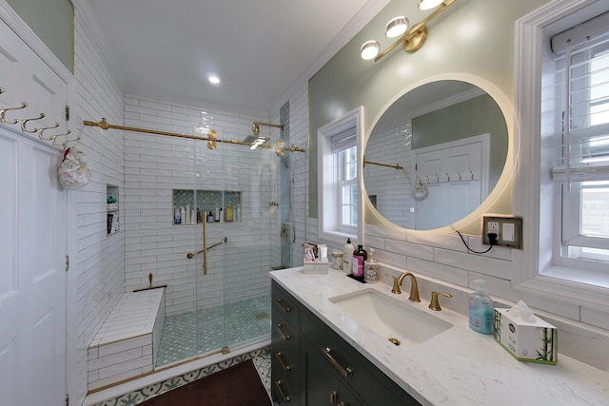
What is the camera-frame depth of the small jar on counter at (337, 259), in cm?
160.2
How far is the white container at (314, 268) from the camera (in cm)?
152.4
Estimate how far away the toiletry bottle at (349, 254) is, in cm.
152.1
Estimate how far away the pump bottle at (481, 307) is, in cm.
82.8
